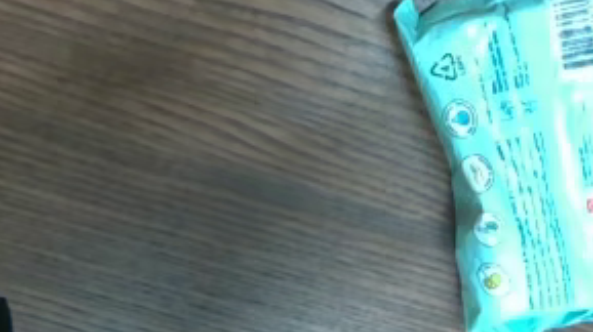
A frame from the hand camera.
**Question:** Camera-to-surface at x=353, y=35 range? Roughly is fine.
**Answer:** 24 cm.

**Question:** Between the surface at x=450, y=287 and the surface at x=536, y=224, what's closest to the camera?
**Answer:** The surface at x=536, y=224.

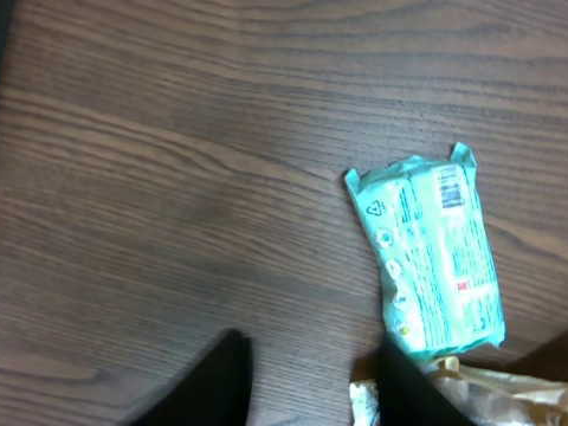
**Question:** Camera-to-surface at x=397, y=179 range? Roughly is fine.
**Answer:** 22 cm.

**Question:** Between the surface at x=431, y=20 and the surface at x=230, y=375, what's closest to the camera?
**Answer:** The surface at x=230, y=375.

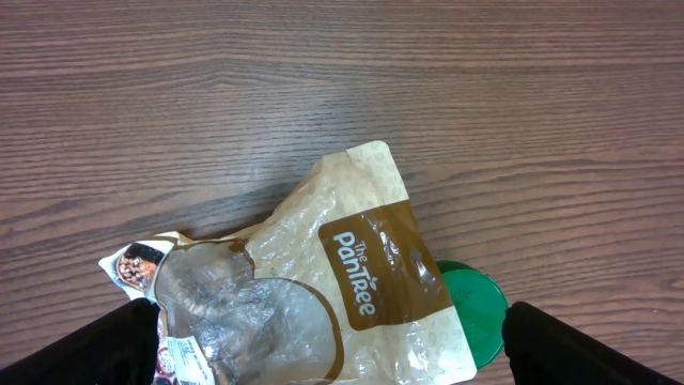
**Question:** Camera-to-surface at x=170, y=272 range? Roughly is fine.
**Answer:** 24 cm.

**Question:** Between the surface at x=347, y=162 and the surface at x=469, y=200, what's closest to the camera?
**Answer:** The surface at x=347, y=162.

